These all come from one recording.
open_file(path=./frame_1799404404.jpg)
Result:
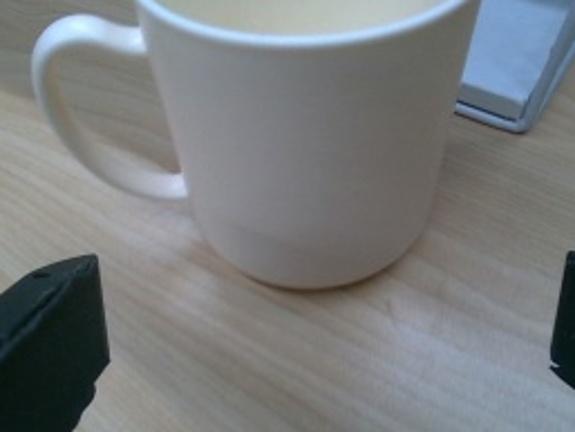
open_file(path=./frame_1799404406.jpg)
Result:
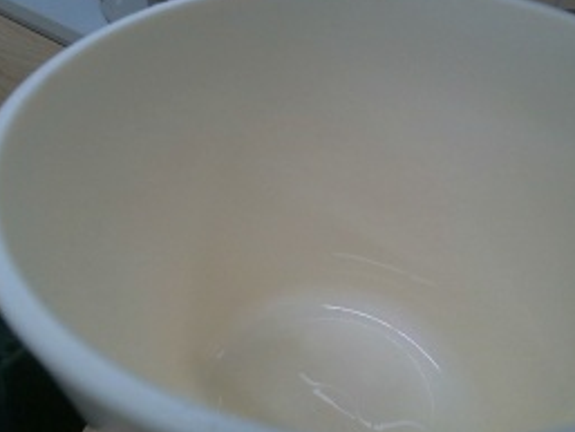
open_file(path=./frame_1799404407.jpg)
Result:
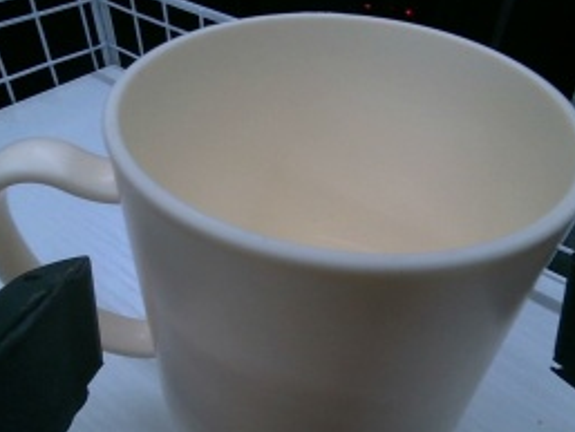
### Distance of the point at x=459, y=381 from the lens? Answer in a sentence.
That's 8.1 centimetres.

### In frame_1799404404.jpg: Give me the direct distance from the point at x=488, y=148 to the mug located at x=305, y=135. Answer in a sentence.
It comes to 11.6 centimetres.

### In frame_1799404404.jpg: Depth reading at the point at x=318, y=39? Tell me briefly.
9.1 centimetres from the camera.

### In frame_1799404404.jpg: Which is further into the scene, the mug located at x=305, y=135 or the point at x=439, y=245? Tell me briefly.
Looks like the point at x=439, y=245.

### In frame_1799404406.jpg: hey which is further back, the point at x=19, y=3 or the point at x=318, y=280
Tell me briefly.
Farther: the point at x=19, y=3

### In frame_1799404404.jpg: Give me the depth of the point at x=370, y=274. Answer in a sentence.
The camera is 15.5 centimetres from the point at x=370, y=274.

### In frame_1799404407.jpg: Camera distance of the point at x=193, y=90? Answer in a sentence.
That's 10.7 centimetres.

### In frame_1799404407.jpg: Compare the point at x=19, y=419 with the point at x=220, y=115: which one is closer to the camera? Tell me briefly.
Looks like the point at x=19, y=419.

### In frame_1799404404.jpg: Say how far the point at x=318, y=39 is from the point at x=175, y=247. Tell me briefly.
Around 10.2 centimetres, point to point.

